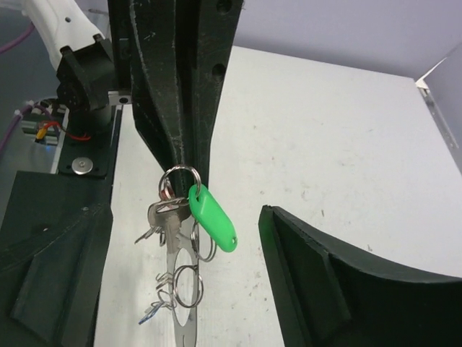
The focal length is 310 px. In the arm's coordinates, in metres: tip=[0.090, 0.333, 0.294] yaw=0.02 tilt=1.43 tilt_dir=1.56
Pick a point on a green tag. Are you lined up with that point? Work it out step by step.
Green tag: at (211, 217)
Spot straight below the gripper: (176, 229)
Gap right in the image ≈ 0.017 m
Gap up in the image ≈ 0.006 m
Image right, in the arm's axes = (cos(yaw), sin(yaw)) = (cos(0.02), sin(0.02)) = (1.000, 0.020)
Image up, in the arm's axes = (-sin(yaw), cos(yaw)) = (-0.020, 1.000)
Move = gap right * image right + gap up * image up = 0.017 * (1.000, 0.020) + 0.006 * (-0.020, 1.000) = (0.017, 0.006) m
Target = tip + move = (0.090, 0.333) + (0.017, 0.006) = (0.107, 0.339) m
Length of the move = sqrt(0.017^2 + 0.006^2) = 0.018 m
Lined up (within 0.02 m)? 0.018 < 0.02, so yes
